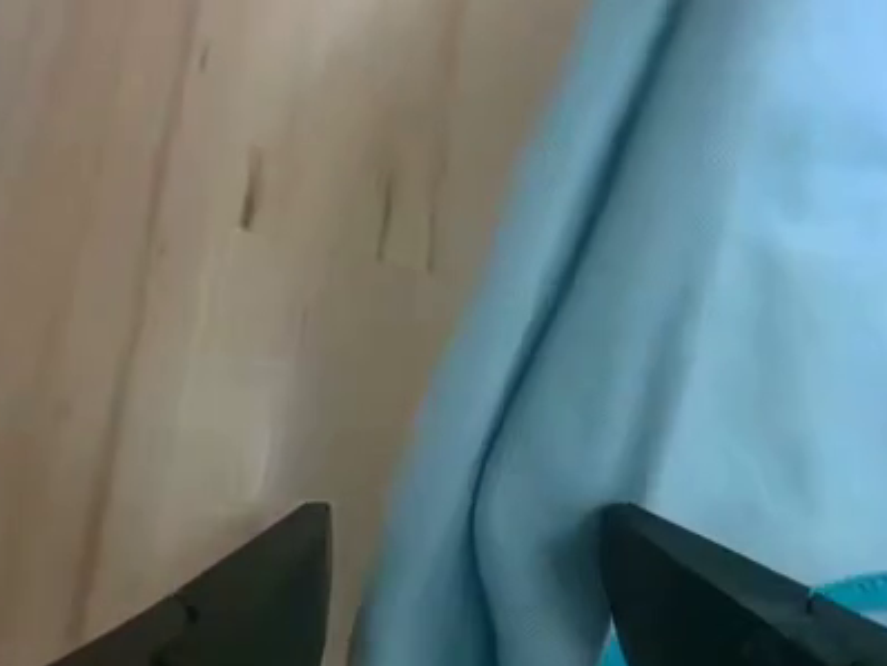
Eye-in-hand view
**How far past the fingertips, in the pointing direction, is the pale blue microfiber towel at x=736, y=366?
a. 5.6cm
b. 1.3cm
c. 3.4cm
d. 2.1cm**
a

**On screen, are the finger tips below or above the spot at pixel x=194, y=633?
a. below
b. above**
b

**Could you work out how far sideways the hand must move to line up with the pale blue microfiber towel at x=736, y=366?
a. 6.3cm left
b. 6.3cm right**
b

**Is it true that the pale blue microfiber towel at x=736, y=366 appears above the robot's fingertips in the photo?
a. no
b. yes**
b

